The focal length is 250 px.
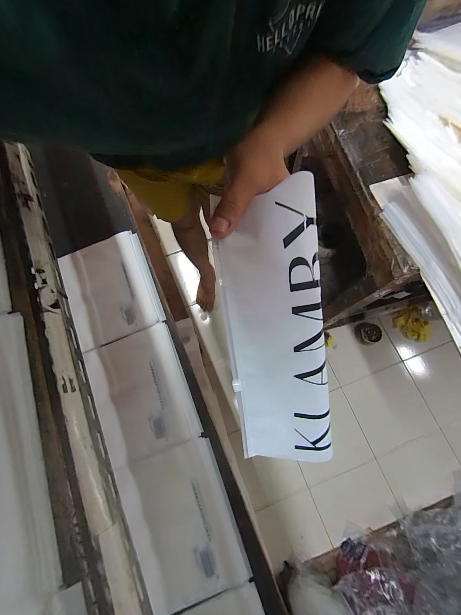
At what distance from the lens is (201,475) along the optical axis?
0.589 meters

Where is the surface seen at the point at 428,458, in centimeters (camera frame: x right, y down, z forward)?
(80.5, 61.5, 100.0)

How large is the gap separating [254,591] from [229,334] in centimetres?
66.9

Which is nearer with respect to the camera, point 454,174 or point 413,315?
point 454,174

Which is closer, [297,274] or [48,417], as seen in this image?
[297,274]

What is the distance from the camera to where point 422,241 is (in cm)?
34.9

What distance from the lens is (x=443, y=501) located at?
89.3 centimetres

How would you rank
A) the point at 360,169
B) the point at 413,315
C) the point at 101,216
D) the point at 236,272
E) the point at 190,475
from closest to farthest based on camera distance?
the point at 236,272
the point at 360,169
the point at 190,475
the point at 101,216
the point at 413,315

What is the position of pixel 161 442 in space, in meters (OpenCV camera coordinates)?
(-0.172, 0.335, 0.613)

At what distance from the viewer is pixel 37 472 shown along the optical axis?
27.6 cm

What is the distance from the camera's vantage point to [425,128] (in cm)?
37.7

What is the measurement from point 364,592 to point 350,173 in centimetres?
121.7

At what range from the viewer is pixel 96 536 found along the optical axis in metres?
0.263

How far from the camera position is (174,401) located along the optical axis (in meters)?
0.642

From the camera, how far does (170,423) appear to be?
2.055 feet

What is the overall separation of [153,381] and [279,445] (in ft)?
1.539

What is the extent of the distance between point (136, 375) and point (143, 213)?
89.5 centimetres

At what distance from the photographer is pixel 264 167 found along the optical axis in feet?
0.625

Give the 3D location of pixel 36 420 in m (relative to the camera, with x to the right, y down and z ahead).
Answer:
(-0.229, 0.133, 0.293)

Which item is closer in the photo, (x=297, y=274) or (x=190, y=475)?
(x=297, y=274)

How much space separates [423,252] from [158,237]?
112.9cm

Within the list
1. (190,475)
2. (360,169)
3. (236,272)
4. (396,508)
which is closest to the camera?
(236,272)

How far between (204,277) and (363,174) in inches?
32.94
